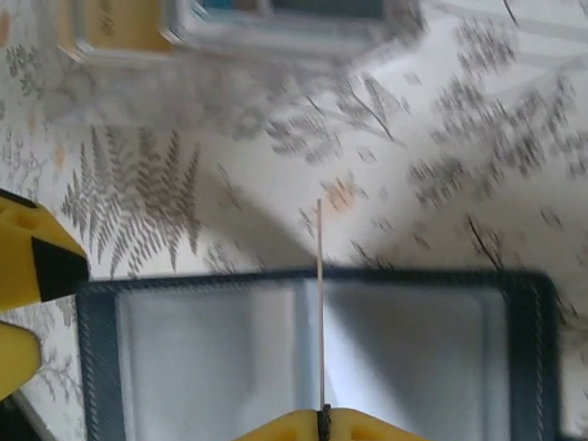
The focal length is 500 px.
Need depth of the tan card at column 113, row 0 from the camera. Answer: Roughly 154 mm.
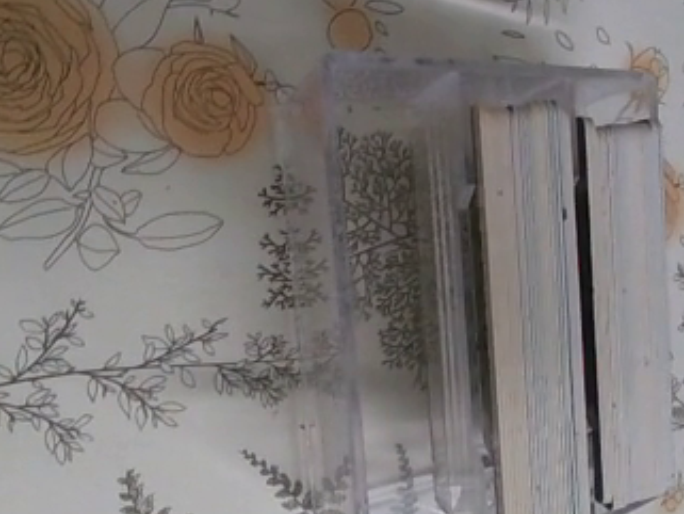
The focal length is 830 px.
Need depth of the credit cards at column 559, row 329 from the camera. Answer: Roughly 157 mm.
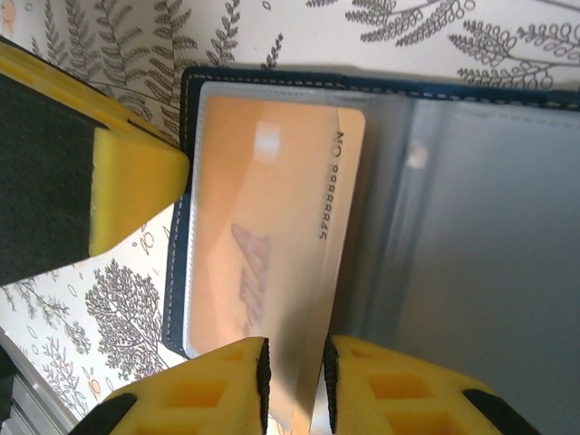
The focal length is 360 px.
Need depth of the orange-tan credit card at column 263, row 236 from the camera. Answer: Roughly 99 mm.
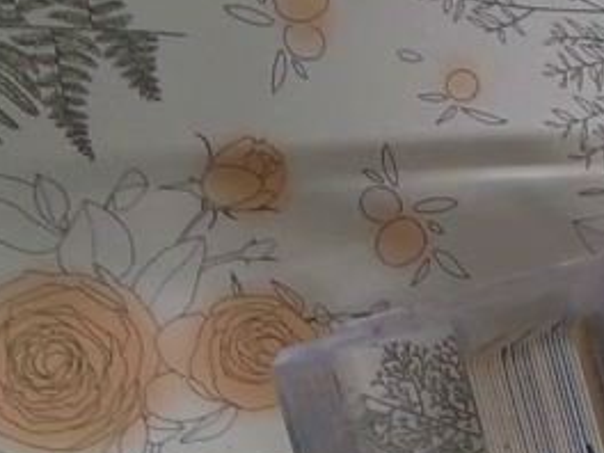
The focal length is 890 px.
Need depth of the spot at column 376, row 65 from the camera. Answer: Roughly 221 mm.
